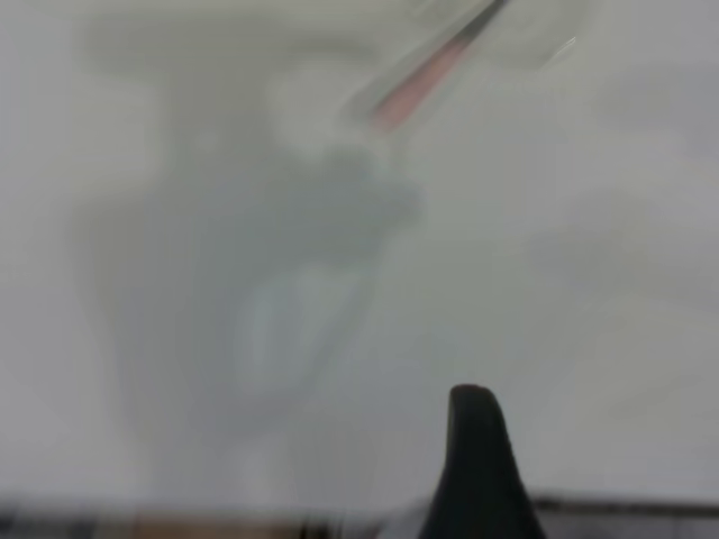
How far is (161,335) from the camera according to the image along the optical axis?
1.180 ft

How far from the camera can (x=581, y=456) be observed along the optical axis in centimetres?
42.1

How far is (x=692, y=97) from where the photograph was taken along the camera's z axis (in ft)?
1.247

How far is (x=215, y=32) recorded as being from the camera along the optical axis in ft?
1.081

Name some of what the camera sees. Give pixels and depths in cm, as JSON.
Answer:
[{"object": "pink spoon", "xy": [419, 82], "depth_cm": 35.2}]

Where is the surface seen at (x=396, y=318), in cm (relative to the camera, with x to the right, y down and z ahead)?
(1.6, 2.2, 37.9)

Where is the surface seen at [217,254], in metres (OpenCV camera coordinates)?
(-0.077, -0.012, 0.354)

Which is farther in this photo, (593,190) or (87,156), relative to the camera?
(593,190)

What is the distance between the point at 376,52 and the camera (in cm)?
34.5

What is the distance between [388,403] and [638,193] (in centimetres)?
18.3

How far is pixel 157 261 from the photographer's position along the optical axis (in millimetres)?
350

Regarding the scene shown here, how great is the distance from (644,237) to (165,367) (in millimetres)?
274

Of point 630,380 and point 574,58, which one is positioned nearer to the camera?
point 574,58

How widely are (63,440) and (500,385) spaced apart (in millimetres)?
241

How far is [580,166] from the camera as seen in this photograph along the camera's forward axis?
1.239 ft

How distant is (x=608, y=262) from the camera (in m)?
0.393

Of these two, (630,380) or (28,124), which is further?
(630,380)

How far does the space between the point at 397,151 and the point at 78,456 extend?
0.234 m
